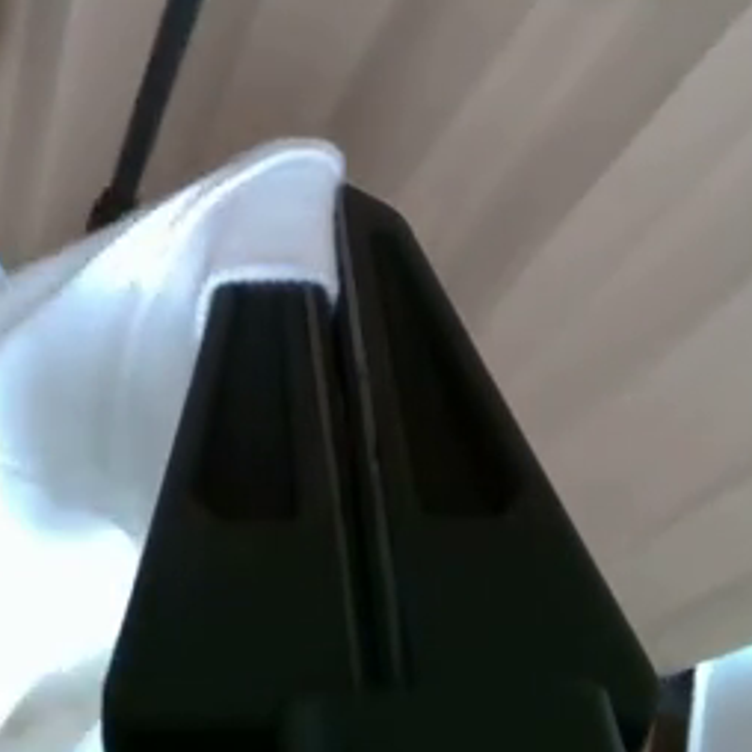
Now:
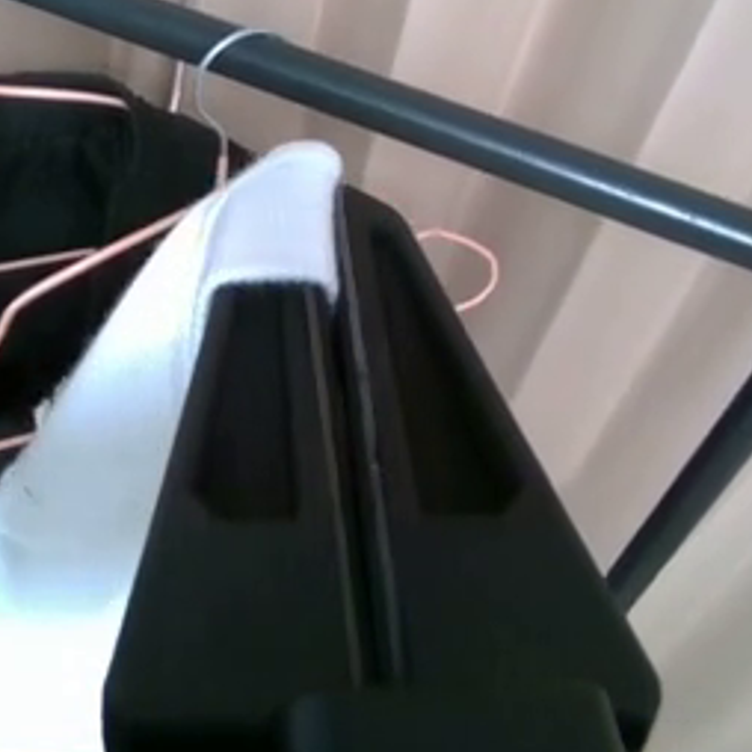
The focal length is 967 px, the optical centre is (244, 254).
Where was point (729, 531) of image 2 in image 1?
[433, 193]
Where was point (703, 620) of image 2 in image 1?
hidden
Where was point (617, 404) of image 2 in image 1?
[347, 57]
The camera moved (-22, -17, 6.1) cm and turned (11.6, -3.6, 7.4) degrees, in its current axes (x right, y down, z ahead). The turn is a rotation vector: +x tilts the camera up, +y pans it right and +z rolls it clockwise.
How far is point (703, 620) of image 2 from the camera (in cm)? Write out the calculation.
Same point in image 1: hidden, so can't triangulate
Estimated depth ≈ 107.0 cm
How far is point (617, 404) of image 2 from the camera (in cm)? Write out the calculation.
Same point in image 1: (347, 57)
Lens distortion: small
Corrected for the turn = (347, 57) rotated by (-11.6, 3.6, -7.4) degrees = (393, 239)
Shift in x = 393 − 617 = -224 px
Pixels from centre = 393 − 244 = 149 px
Depth = (focal length × move right − pixels from centre × move ahead) ÷ shift = (967 × (-22) − 149 × 6.1) ÷ (-224) = (-21274 − 908.9) ÷ (-224) = -22182.9 ÷ (-224) = 99.0 cm
